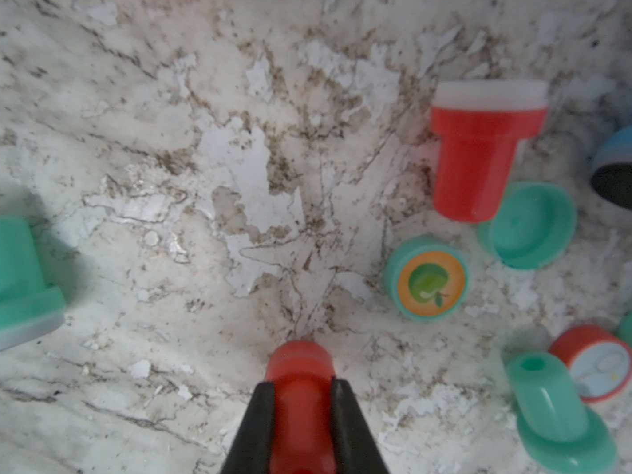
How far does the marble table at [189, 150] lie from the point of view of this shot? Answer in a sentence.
I'd estimate 9.3 centimetres.
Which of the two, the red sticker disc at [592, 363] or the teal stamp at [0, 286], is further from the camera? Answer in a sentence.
I'd go with the red sticker disc.
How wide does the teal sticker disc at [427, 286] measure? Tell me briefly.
Just about 2.6 centimetres.
